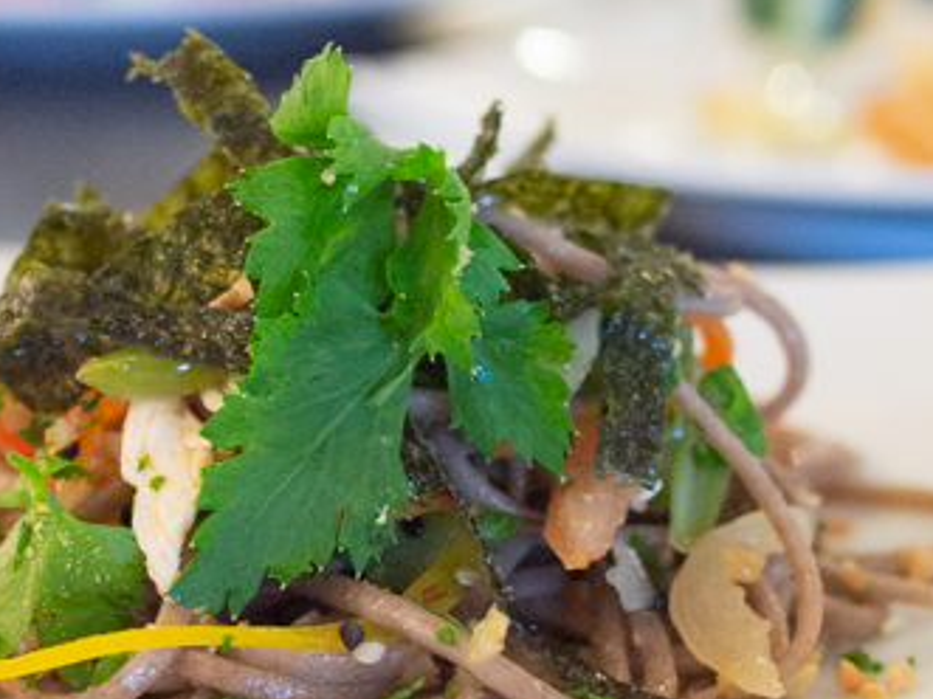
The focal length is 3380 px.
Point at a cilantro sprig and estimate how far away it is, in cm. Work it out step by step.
Location: (362, 350)
Edge pixels: (238, 610), (412, 147)
Apparent size = √((412 − 238)² + (610 − 147)²) = 495 px
Physical size ≈ 5.9 cm
Distance from the camera = focal length × physical size ÷ apparent size = 3380 × 5.9 ÷ 495 = 40.3 cm
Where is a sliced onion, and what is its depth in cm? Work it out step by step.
Location: (728, 604)
Edge pixels: (723, 522), (734, 686)
Apparent size = √((734 − 723)² + (686 − 522)²) = 164 px
Physical size ≈ 2.1 cm
Distance from the camera = focal length × physical size ÷ apparent size = 3380 × 2.1 ÷ 164 = 43.3 cm
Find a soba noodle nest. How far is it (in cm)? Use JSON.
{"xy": [415, 655], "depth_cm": 42.3}
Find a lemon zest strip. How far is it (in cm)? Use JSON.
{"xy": [147, 641], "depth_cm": 40.4}
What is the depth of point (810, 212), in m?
0.61
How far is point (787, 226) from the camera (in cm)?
61.5
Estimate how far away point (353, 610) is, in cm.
41.9
